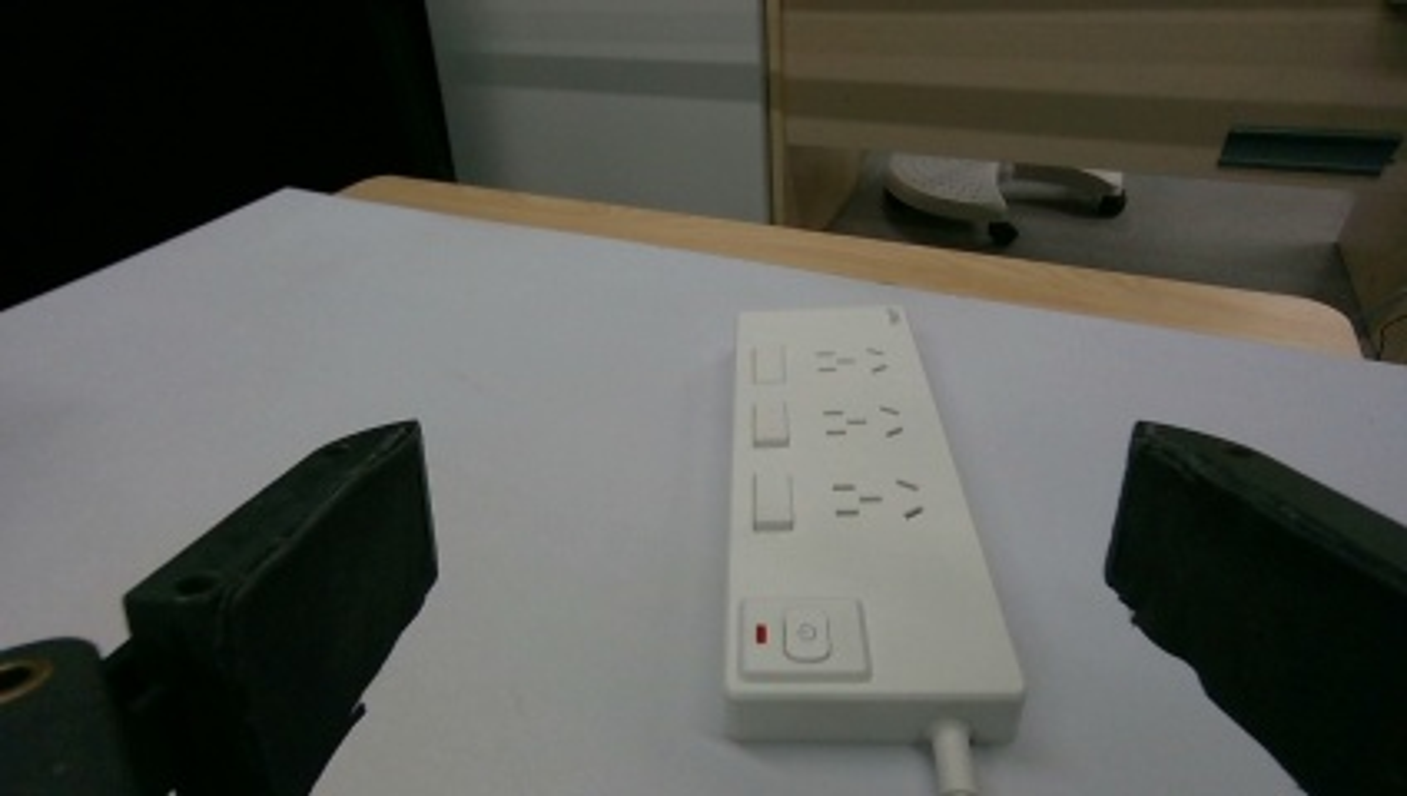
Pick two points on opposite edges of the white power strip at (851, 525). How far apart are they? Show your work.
Actual size ≈ 8.2 cm
Edges: (731, 525), (970, 525)
Apparent size = 970 − 731 = 239 px
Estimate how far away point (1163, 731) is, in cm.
21.0
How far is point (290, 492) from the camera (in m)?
0.073
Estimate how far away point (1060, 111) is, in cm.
128.6
